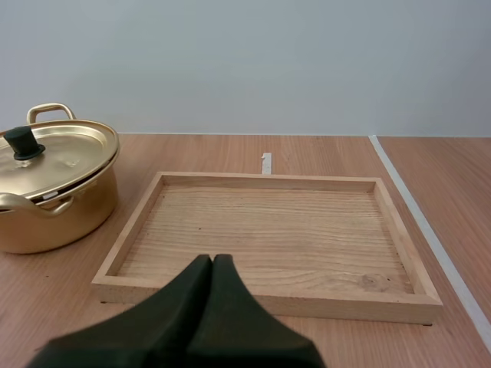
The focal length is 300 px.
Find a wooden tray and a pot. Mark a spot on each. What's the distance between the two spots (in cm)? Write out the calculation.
Wooden tray: pixel (321, 247), depth ≈ 27.6 cm
Pot: pixel (58, 191), depth ≈ 24.9 cm
Difference across the image ≈ 23.2 cm
Depth difference = 27.6 - 24.9 = 2.7 cm
Straight-line distance = √(difference across the image² + depth difference²) = √(23.2² + 2.7²) = 23.4 cm
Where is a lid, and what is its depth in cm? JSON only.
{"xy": [65, 151], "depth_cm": 30.3}
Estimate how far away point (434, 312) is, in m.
0.212
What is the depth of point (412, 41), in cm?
38.5
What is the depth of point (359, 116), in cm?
45.2
